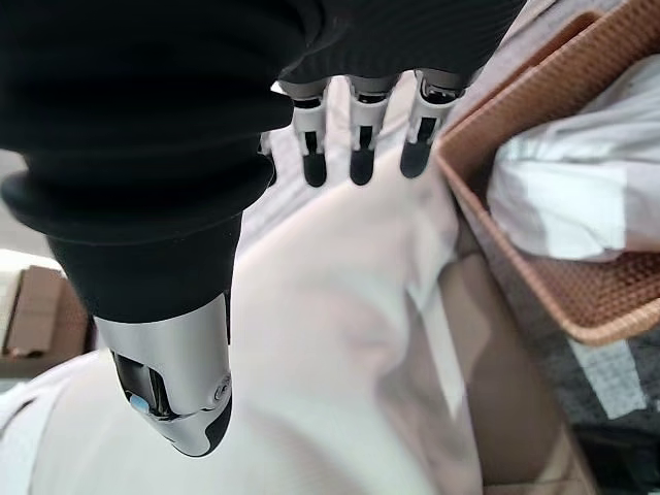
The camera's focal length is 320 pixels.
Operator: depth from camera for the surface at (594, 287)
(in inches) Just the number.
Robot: 15.8
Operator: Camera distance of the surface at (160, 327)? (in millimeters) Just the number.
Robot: 75
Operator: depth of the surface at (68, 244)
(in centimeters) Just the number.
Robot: 6.1
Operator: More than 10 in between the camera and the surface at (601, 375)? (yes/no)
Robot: yes
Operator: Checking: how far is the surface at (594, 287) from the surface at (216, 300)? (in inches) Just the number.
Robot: 19.3
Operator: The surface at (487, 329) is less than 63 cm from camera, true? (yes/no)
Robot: yes
